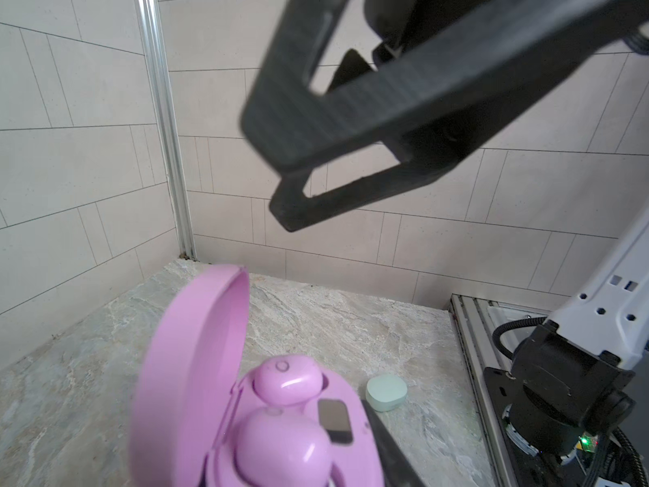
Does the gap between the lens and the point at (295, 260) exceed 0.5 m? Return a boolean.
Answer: True
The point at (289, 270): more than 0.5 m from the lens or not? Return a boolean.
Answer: True
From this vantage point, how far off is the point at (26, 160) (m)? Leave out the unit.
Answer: 0.402
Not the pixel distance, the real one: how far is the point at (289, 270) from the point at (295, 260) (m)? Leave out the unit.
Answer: 0.036
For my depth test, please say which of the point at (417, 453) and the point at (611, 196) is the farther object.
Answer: point at (611, 196)
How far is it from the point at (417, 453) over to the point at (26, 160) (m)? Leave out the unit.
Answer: 0.715
